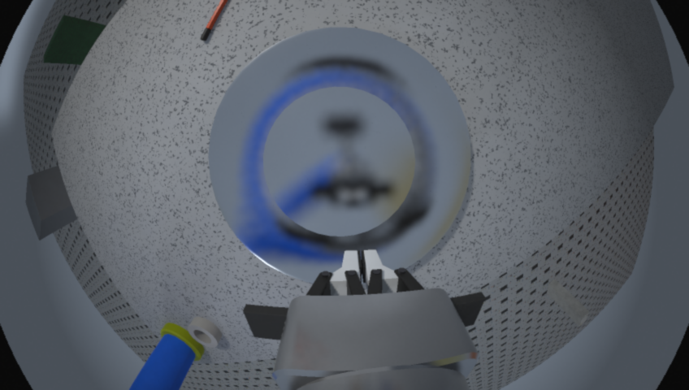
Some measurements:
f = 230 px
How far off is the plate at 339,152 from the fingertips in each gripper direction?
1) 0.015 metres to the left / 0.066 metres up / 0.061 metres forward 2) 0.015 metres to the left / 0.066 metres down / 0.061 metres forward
1)
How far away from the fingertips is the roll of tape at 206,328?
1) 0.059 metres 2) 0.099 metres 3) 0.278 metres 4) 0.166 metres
3)
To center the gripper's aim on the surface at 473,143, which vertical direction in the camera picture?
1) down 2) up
2)
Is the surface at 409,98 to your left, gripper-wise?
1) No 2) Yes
1)
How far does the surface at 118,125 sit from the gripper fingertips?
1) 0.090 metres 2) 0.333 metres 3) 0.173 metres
2)
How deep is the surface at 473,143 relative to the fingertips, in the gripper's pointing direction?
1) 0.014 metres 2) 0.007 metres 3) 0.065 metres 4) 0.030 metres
3)
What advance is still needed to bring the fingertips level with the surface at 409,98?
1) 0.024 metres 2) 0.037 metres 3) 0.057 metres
3)
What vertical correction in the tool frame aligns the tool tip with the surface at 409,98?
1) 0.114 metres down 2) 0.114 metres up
2)
